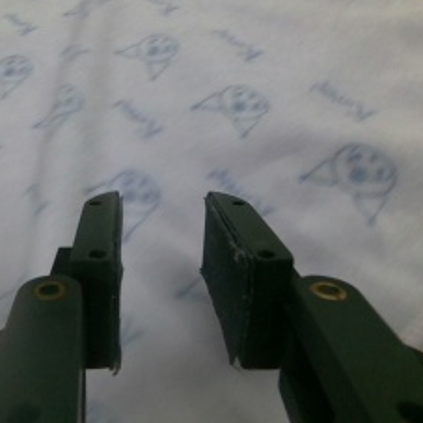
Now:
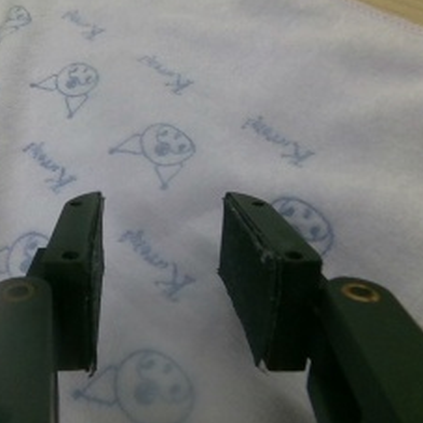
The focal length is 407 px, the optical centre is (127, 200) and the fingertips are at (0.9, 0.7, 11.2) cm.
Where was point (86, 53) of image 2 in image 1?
[164, 26]
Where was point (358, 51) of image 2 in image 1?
[416, 27]
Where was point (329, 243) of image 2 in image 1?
[392, 183]
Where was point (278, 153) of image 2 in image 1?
[344, 111]
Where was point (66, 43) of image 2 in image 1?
[144, 18]
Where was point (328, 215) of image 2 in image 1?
[393, 158]
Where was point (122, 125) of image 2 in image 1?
[201, 87]
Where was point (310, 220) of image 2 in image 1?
[375, 164]
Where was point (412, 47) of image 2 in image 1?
out of view
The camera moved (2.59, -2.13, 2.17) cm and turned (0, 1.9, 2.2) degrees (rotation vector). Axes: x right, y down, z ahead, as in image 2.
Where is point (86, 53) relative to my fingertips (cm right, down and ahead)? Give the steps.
Match in image 1: (164, 26)
Lens distortion: small
Without the rotation = (164, 26) rotated by (0, -1.9, -2.2) degrees = (144, 25)
Shift in x = 144 − 86 = 58 px
Pixels from centre = 144 − 127 = 17 px
Depth = (focal length × move right − pixels from centre × move ahead) ÷ shift = (407 × 2.59 − 17 × 2.17) ÷ 58 = (1054.13 − 36.89) ÷ 58 = 1017.24 ÷ 58 = 17.5 cm
Right of the camera = (x − centre x) × depth ÷ focal length = (86 − 127) × 17.5 ÷ 407 = -1.8 cm
Down from the camera = (y − centre y) × depth ÷ focal length = (53 − 200) × 17.5 ÷ 407 = -6.3 cm
From the fingertips = (right, down, depth) − fingertips = (-1.8, -6.3, 17.5) − (0.9, 0.7, 11.2) = (-2.7, -7.0, 6.3) cm
Between the fingers? no
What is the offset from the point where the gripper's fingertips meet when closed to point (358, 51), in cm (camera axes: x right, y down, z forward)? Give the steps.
Match in image 1: (416, 27)
Lens distortion: small
Without the rotation = (416, 27) rotated by (0, -1.9, -2.2) degrees = (390, 20)
Shift in x = 390 − 358 = 32 px
Pixels from centre = 390 − 127 = 263 px
Depth = (focal length × move right − pixels from centre × move ahead) ÷ shift = (407 × 2.59 − 263 × 2.17) ÷ 32 = (1054.13 − 570.71) ÷ 32 = 483.42 ÷ 32 = 15.1 cm
Right of the camera = (x − centre x) × depth ÷ focal length = (358 − 127) × 15.1 ÷ 407 = 8.6 cm
Down from the camera = (y − centre y) × depth ÷ focal length = (51 − 200) × 15.1 ÷ 407 = -5.5 cm
From the fingertips = (right, down, depth) − fingertips = (8.6, -5.5, 15.1) − (0.9, 0.7, 11.2) = (7.7, -6.2, 3.9) cm
Between the fingers? no
